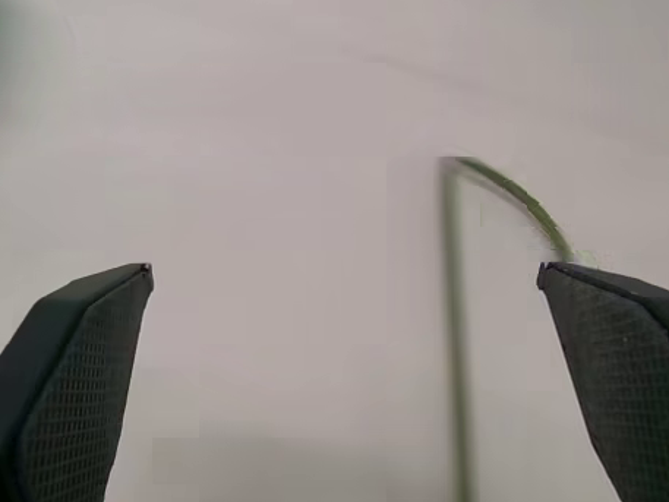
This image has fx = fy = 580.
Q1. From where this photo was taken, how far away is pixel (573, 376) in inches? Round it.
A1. 4

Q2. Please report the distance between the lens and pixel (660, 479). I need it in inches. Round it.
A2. 3

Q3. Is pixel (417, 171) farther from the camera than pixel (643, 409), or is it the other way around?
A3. pixel (417, 171)

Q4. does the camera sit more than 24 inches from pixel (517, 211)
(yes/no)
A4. no

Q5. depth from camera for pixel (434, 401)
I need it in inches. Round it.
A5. 7

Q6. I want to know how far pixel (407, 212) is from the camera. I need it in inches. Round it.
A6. 9

